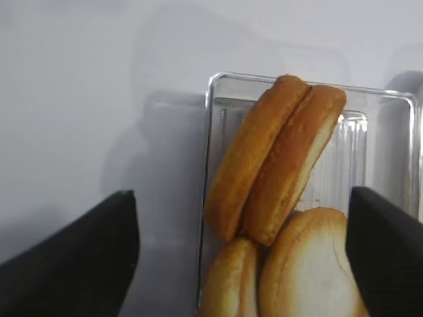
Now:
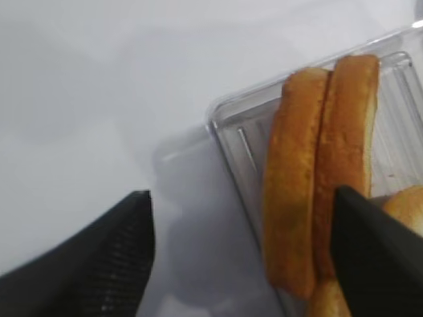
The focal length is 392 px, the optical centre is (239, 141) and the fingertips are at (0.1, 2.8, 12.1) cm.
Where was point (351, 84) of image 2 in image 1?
[323, 98]
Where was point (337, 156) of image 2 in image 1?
[295, 136]
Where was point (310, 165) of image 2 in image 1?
[275, 131]
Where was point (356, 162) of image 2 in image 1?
[305, 146]
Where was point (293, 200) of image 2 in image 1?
[254, 149]
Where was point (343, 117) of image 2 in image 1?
[309, 115]
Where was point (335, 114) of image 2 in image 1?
[304, 111]
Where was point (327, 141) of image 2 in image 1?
[292, 124]
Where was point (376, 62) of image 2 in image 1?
[344, 94]
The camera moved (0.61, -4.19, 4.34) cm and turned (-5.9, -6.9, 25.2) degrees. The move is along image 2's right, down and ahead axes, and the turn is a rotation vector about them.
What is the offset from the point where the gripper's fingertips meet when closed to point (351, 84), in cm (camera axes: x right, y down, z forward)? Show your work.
In image 1: (323, 98)
Lens distortion: small
Without the rotation = (323, 98) rotated by (5.9, 6.9, -25.2) degrees = (338, 12)
Disparity in y = 12 - 84 = -72 px
Pixels from centre = 12 - 141 = -129 px
Depth = (focal length · move down - pixels from centre · move ahead) / disparity = (392 · (-4.19) - (-129) · 4.34) / (-72) = (-1642.48 - (-559.86)) / (-72) = -1082.62 / (-72) = 15.0 cm
Right of the camera = (x - centre x) · depth / focal length = (351 - 239) · 15.0 / 392 = 4.3 cm
Down from the camera = (y - centre y) · depth / focal length = (84 - 141) · 15.0 / 392 = -2.2 cm
From the fingertips = (right, down, depth) - fingertips = (4.3, -2.2, 15.0) - (0.1, 2.8, 12.1) = (4.2, -5.0, 2.9) cm
Between the fingers? no
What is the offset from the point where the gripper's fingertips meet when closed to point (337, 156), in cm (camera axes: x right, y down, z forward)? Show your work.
In image 1: (295, 136)
Lens distortion: small
Without the rotation = (295, 136) rotated by (5.9, 6.9, -25.2) degrees = (327, 61)
Disparity in y = 61 - 156 = -95 px
Pixels from centre = 61 - 141 = -80 px
Depth = (focal length · move down - pixels from centre · move ahead) / disparity = (392 · (-4.19) - (-80) · 4.34) / (-95) = (-1642.48 - (-347.2)) / (-95) = -1295.28 / (-95) = 13.6 cm
Right of the camera = (x - centre x) · depth / focal length = (337 - 239) · 13.6 / 392 = 3.4 cm
Down from the camera = (y - centre y) · depth / focal length = (156 - 141) · 13.6 / 392 = 0.5 cm
From the fingertips = (right, down, depth) - fingertips = (3.4, 0.5, 13.6) - (0.1, 2.8, 12.1) = (3.3, -2.3, 1.5) cm
Between the fingers? no
